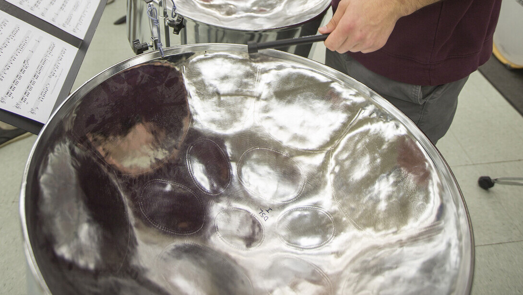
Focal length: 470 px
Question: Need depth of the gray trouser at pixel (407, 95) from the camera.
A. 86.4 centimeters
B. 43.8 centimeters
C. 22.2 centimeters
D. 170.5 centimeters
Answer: A

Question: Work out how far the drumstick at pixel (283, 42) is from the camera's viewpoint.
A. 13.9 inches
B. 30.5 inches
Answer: B

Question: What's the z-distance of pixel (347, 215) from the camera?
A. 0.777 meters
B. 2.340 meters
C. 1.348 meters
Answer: A

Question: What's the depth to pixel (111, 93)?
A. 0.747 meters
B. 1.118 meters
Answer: A

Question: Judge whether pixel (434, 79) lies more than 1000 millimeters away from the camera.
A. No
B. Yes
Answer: A

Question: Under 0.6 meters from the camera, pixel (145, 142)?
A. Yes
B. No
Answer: B

